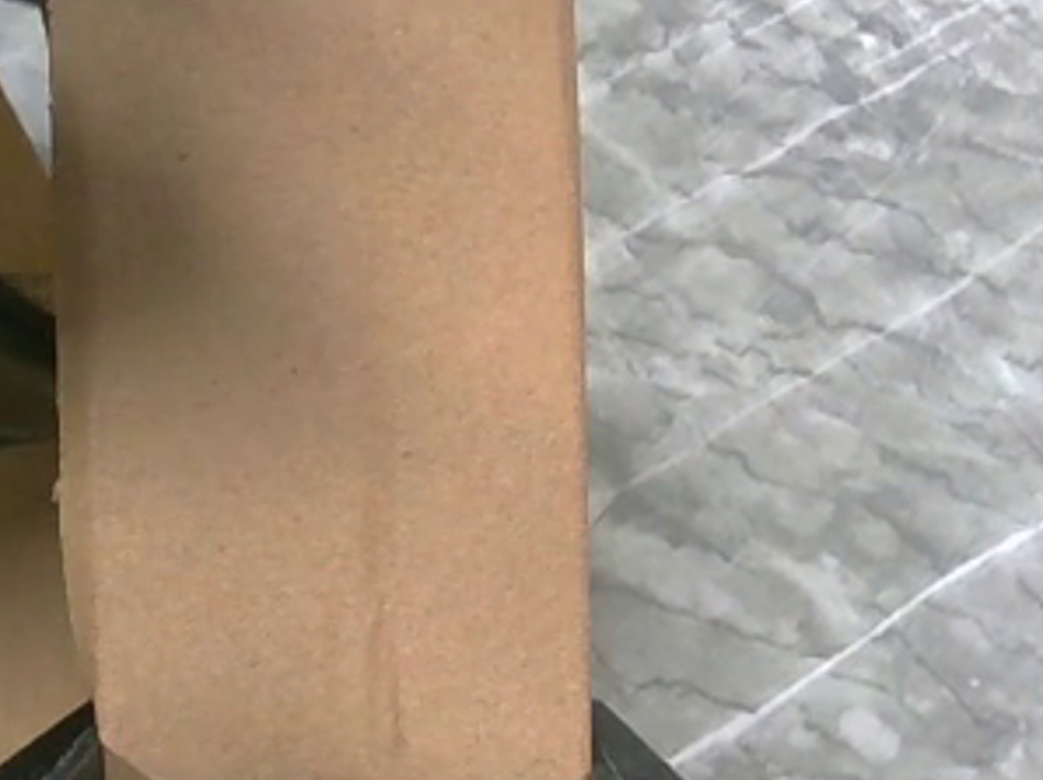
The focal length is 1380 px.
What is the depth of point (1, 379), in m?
0.14
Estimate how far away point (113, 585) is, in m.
0.12
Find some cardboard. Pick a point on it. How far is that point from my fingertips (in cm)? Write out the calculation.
Where the fingertips would meet: pixel (344, 730), depth ≈ 14.9 cm
Cardboard: pixel (316, 113), depth ≈ 12.5 cm
Ahead = object depth - fingertip depth = 12.5 - 14.9 = -2.4 cm
Right of the fingertips ≈ -0.2 cm
Down from the fingertips ≈ -5.9 cm
Distance = √(ahead² + right² + down²) = √((-2.4)² + (-0.2)² + (-5.9)²) = 6.4 cm
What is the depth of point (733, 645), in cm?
21.3
